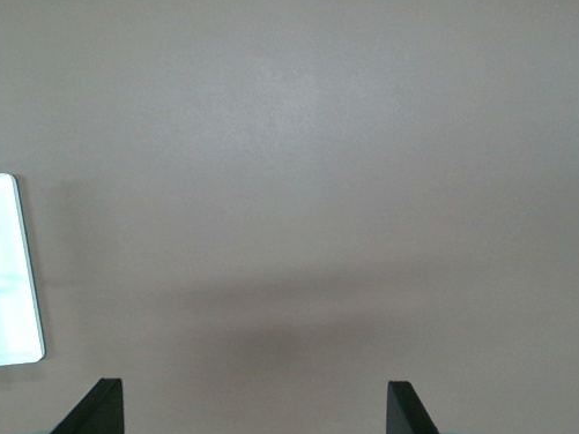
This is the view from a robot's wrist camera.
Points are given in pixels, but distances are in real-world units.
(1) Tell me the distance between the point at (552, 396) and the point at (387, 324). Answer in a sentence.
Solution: The direct distance between the point at (552, 396) and the point at (387, 324) works out to 236 mm.
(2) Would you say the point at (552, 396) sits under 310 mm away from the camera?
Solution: No.
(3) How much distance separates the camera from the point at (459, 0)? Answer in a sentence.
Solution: The point at (459, 0) is at a depth of 523 mm.
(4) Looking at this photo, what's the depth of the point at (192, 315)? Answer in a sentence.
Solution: The estimated depth of the point at (192, 315) from the camera is 561 mm.
